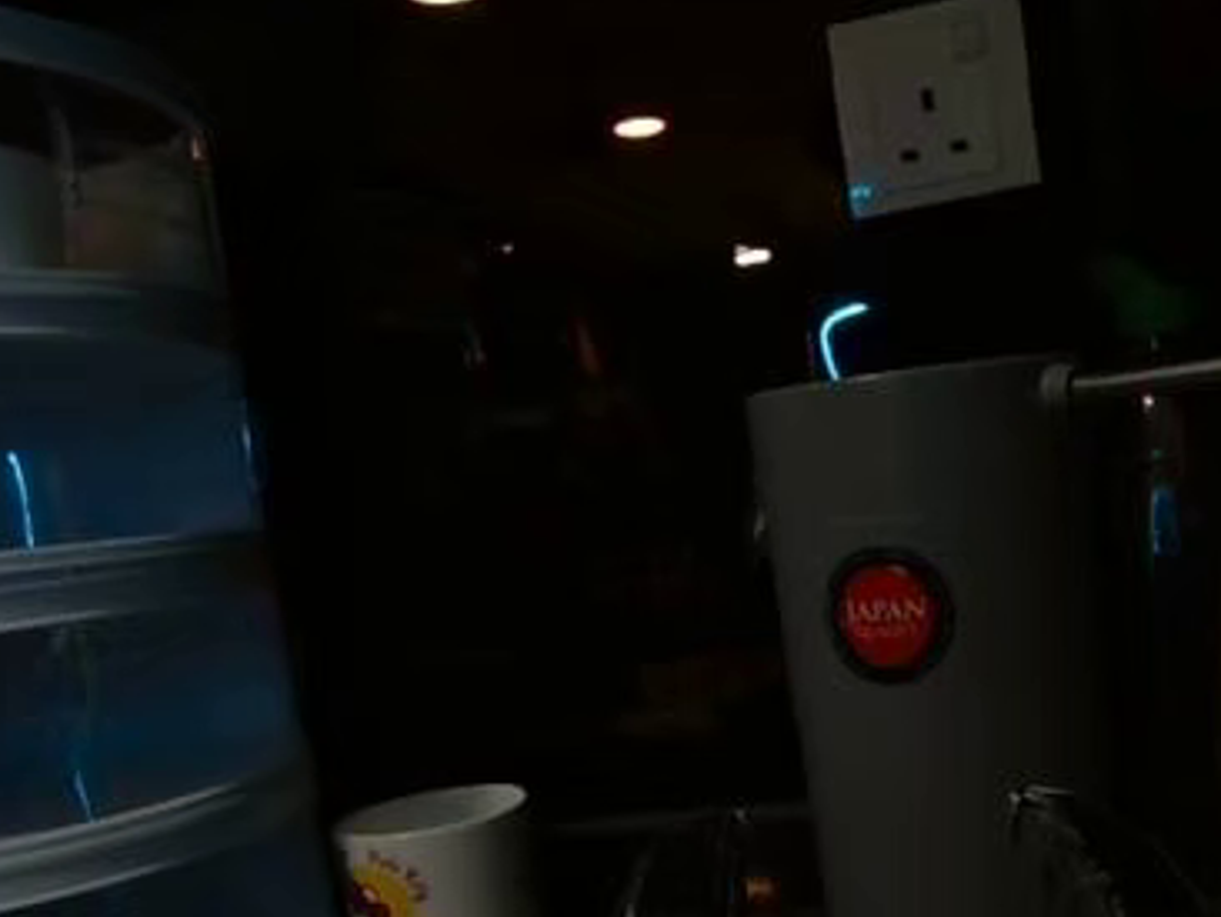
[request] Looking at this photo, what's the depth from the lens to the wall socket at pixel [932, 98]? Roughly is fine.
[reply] about 57 cm
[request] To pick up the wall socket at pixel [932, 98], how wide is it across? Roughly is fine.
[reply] about 8 cm
